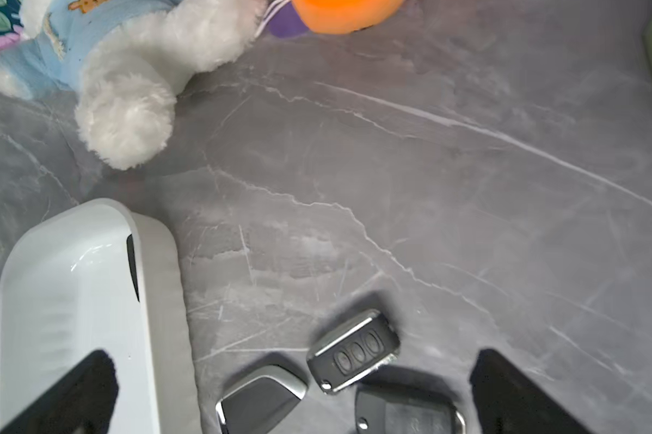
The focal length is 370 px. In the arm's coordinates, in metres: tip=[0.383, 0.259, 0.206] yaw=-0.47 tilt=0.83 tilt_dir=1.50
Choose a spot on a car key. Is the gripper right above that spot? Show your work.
Car key: pixel (359, 345)
Going straight down, the gripper lands at: (382, 313)
Gap right in the image ~ -0.016 m
Gap up in the image ~ -0.021 m
Image right, in the arm's axes = (cos(yaw), sin(yaw)) = (cos(-0.47), sin(-0.47)) = (0.892, -0.453)
Image up, in the arm's axes = (-sin(yaw), cos(yaw)) = (0.453, 0.892)
Move = gap right * image right + gap up * image up = -0.016 * (0.892, -0.453) + (-0.021) * (0.453, 0.892) = (-0.024, -0.011) m
Goal = tip + move = (0.383, 0.259) + (-0.024, -0.011) = (0.359, 0.248) m
Distance to move = sqrt((-0.024)**2 + (-0.011)**2) = 0.026 m
Lined up (within 0.02 m)? 0.026 >= 0.02, so no
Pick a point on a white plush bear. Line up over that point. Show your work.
White plush bear: pixel (123, 35)
Going straight down, the gripper lands at: (382, 313)
Gap right in the image ~ -0.195 m
Gap up in the image ~ 0.212 m
Image right, in the arm's axes = (cos(yaw), sin(yaw)) = (cos(-0.47), sin(-0.47)) = (0.892, -0.453)
Image up, in the arm's axes = (-sin(yaw), cos(yaw)) = (0.453, 0.892)
Move = gap right * image right + gap up * image up = -0.195 * (0.892, -0.453) + 0.212 * (0.453, 0.892) = (-0.078, 0.277) m
Goal = tip + move = (0.383, 0.259) + (-0.078, 0.277) = (0.305, 0.536) m
Distance to move = sqrt((-0.078)**2 + 0.277**2) = 0.288 m
Lined up before the move (within 0.02 m)? 0.288 >= 0.02, so no
